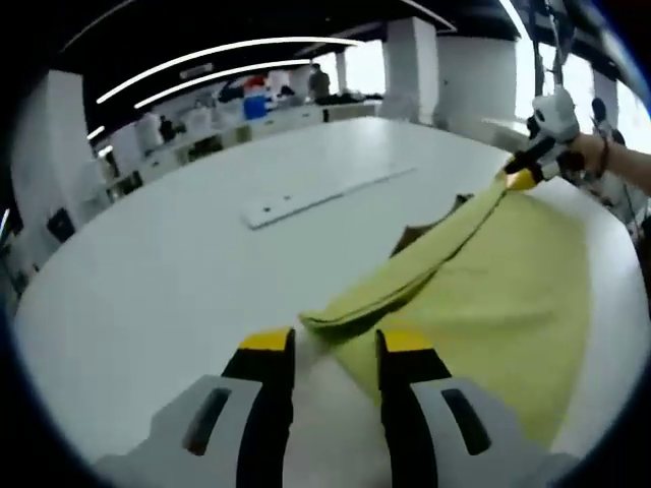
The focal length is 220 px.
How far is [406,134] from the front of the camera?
1.903 ft

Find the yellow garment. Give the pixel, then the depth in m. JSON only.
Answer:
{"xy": [489, 276], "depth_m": 0.144}

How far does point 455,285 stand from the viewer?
0.144 meters

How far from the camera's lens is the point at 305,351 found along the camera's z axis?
0.121 m

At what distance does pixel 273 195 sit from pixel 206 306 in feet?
0.621

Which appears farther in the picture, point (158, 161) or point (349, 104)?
point (349, 104)

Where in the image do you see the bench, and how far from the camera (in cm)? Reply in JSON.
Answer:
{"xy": [153, 253], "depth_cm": 21.5}

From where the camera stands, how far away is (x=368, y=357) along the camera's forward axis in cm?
11.0

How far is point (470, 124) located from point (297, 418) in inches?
198.10

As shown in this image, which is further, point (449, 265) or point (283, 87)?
point (283, 87)

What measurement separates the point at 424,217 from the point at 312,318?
168mm

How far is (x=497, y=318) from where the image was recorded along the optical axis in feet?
0.372

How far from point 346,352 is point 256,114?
2335 mm

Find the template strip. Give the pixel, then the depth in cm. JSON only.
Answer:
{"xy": [326, 194], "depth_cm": 28.2}

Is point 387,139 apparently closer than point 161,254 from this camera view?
No

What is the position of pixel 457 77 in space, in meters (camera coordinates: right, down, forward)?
(2.603, -3.381, 3.032)

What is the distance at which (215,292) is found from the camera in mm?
163

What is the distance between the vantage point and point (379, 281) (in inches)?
5.52

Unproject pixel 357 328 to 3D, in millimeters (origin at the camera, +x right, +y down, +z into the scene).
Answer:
(15, 57, 128)

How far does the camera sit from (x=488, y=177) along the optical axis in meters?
0.311
